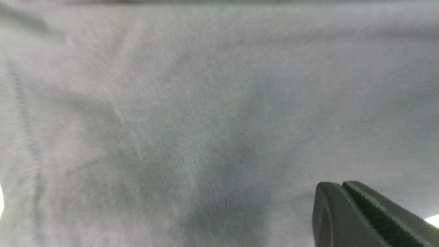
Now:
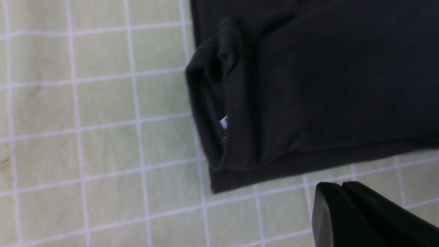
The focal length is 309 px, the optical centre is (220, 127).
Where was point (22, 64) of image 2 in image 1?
out of view
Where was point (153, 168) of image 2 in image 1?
out of view
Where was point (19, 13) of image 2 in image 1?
out of view
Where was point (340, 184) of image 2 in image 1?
on the gripper
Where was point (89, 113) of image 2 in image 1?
out of view
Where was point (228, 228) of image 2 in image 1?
out of view
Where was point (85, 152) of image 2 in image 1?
out of view
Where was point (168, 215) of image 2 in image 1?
out of view
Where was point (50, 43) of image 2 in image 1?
out of view
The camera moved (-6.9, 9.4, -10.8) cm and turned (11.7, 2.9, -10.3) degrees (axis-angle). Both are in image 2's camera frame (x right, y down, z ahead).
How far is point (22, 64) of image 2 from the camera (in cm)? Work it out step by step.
Match in image 1: out of view, so can't triangulate
Estimated depth ~ 24.7 cm
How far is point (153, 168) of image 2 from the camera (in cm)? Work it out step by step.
Match in image 1: out of view, so can't triangulate
Estimated depth ~ 26.4 cm
